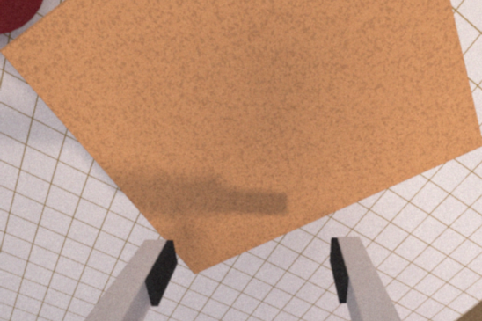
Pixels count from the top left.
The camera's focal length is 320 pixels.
The approach-axis offset between the TCP and the box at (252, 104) is 1.2 inches.
Counting only the direction the gripper points, the surface at (299, 207) is ahead of the jaw tips by 1.2 inches.
Straight-line range from the fingertips to the surface at (337, 171): 1.9 inches.
Along where the gripper points, the separation between its tips and the surface at (178, 90) is 1.2 inches.
The gripper-frame vertical offset from the gripper line to the box comes out to 1.7 inches up.
Depth aside, aligning with the surface at (178, 90) needs a move of 1.0 inches left and 1.9 inches up.
